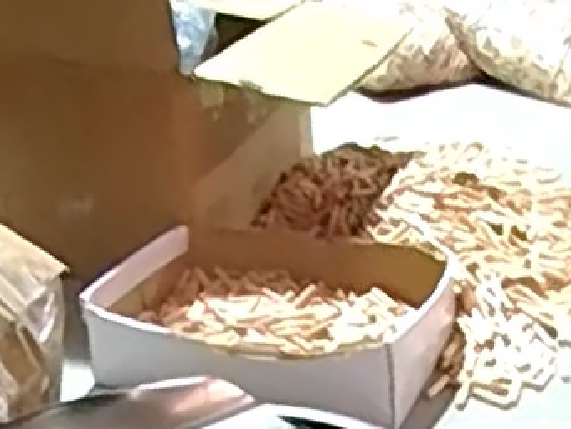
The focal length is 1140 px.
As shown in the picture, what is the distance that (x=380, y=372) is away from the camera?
0.716 metres

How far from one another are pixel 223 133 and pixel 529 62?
0.604 metres

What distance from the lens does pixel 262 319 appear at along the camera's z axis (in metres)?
0.823

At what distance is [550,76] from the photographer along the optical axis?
1416mm

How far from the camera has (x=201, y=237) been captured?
3.092ft

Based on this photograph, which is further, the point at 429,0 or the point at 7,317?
the point at 429,0

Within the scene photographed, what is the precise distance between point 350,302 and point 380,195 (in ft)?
0.515

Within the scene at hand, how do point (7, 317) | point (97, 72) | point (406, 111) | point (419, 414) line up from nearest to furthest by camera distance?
point (7, 317) < point (419, 414) < point (97, 72) < point (406, 111)

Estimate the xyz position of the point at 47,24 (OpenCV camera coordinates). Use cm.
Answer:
(-18.5, -14.8, 90.0)

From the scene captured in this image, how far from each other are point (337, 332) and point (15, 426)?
295 mm

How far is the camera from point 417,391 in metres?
0.776

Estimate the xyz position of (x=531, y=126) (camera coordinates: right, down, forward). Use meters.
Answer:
(0.295, -0.105, 1.373)

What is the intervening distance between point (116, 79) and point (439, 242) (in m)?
0.287

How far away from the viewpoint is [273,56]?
0.936m

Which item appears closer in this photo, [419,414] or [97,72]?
[419,414]

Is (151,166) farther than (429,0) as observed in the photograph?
No

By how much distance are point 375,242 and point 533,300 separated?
13.0 cm

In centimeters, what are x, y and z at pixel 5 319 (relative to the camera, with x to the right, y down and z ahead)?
(-14.6, 5.5, 59.3)

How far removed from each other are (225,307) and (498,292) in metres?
0.211

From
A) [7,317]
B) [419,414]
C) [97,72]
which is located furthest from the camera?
[97,72]

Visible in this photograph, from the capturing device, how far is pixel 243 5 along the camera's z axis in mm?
1034

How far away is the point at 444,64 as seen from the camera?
1.479m

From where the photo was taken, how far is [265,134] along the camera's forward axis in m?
1.030
